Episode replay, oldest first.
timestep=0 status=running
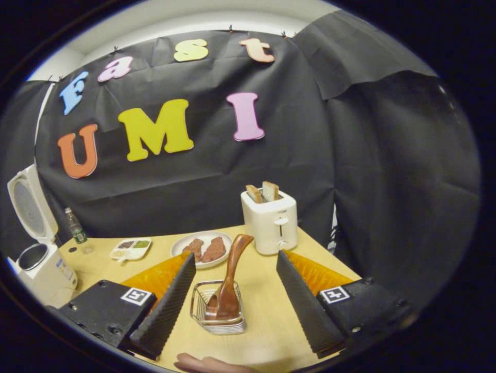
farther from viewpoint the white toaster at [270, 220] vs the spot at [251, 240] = The white toaster at [270, 220].
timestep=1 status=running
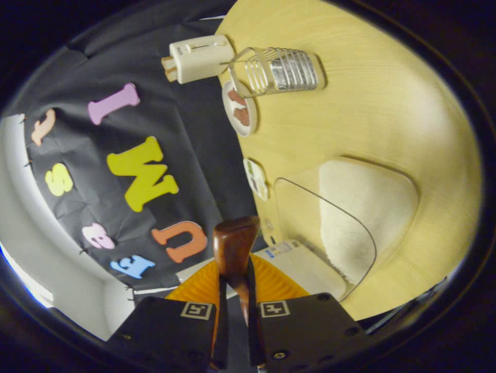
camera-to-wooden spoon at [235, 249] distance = 3.7 inches.
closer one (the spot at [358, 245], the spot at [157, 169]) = The spot at [358, 245].
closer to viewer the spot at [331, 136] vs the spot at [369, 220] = The spot at [369, 220].
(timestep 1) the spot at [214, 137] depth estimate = 31.9 inches.
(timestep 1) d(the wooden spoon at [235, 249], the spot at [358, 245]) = 10.1 inches.
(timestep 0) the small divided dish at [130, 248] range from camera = 18.4 inches.
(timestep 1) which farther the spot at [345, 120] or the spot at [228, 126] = The spot at [228, 126].
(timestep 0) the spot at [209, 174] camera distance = 32.1 inches.
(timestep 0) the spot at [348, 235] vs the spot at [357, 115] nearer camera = The spot at [357, 115].
